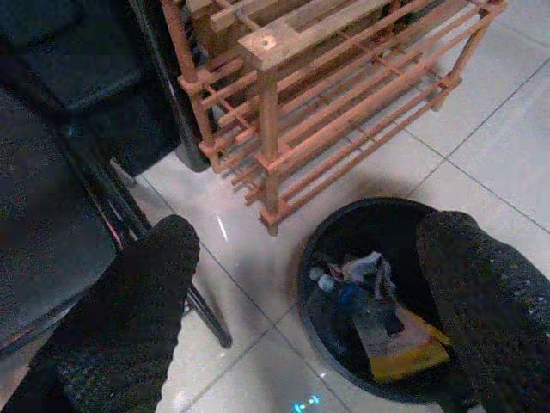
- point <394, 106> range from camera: 87.7 cm
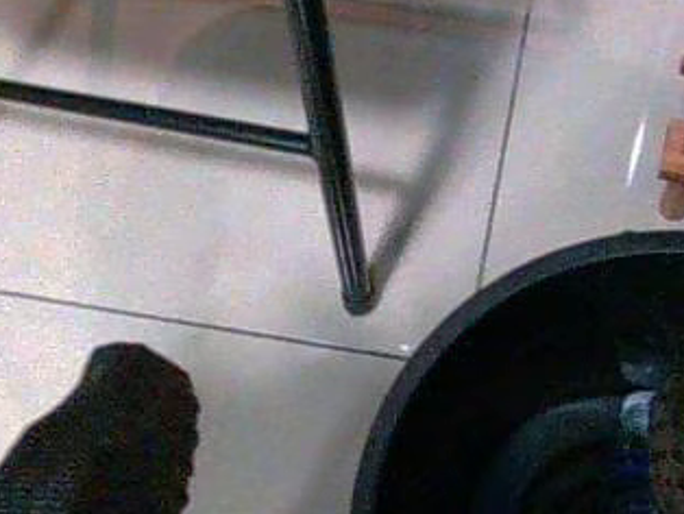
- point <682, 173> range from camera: 54.4 cm
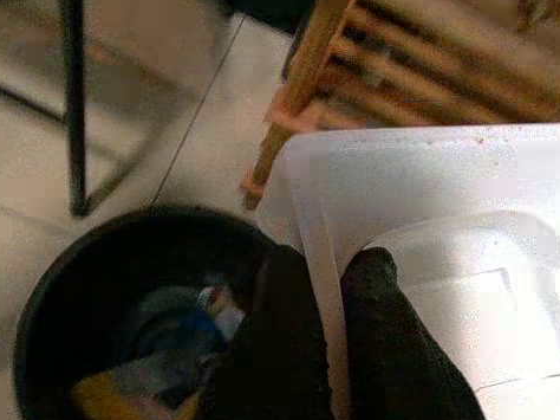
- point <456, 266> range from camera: 11.4 cm
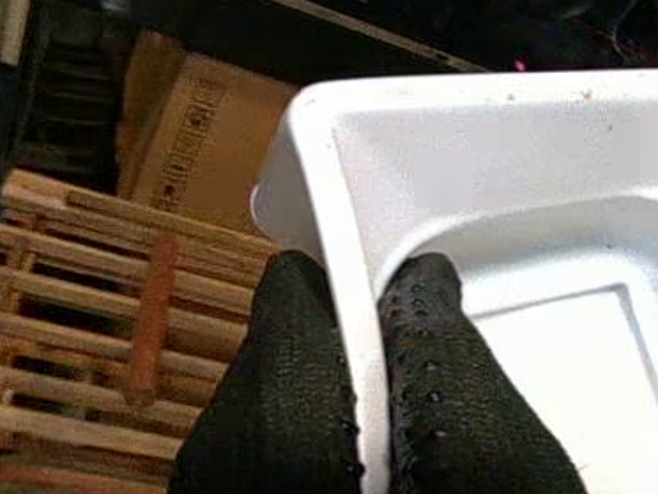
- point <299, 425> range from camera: 6.3 cm
